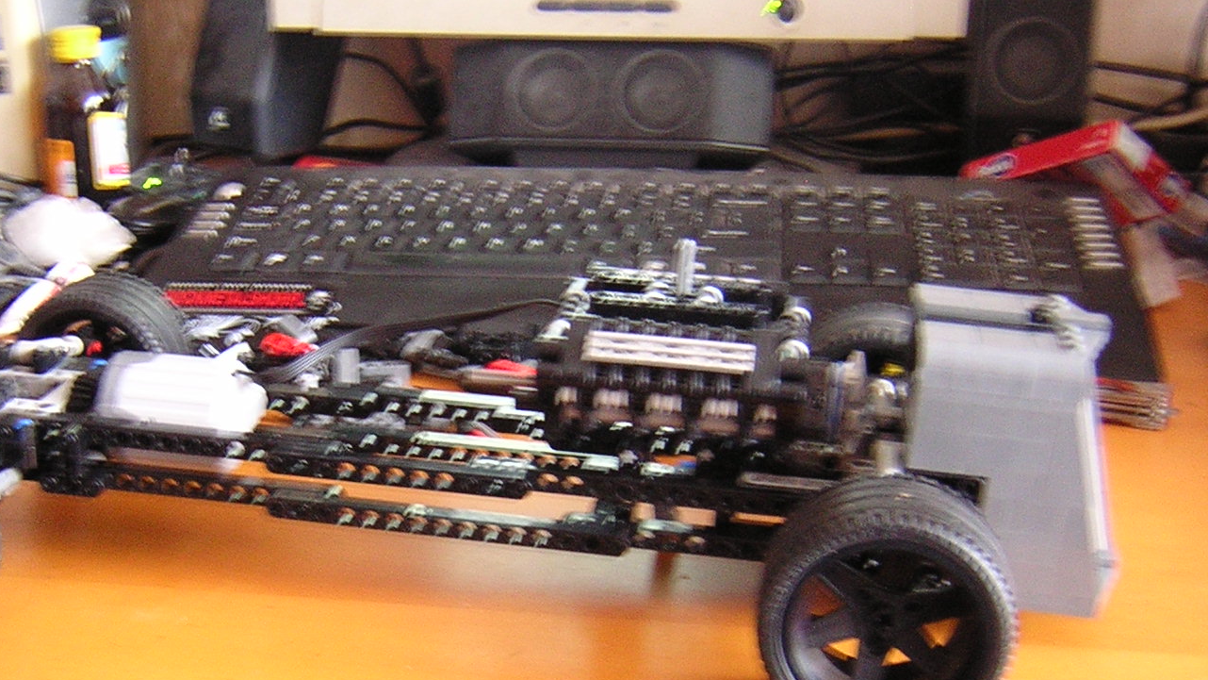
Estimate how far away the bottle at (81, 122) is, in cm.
101.3
